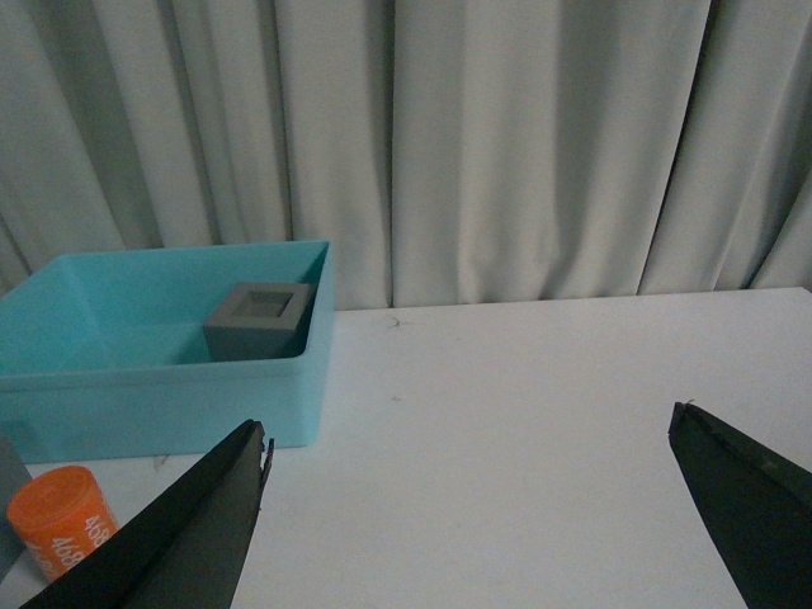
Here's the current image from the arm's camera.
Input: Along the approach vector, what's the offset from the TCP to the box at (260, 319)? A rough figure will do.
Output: 33 cm.
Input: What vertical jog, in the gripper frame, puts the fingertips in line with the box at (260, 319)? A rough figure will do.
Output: 18 cm down.
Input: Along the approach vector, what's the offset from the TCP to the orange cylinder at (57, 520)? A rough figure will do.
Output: 12 cm.
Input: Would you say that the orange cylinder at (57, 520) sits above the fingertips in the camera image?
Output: No.
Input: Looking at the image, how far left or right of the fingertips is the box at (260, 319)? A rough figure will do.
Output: 15 cm to the left.
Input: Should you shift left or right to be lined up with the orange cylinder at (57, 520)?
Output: Left.
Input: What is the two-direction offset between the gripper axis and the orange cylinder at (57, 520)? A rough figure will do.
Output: 22 cm to the left, 19 cm down.
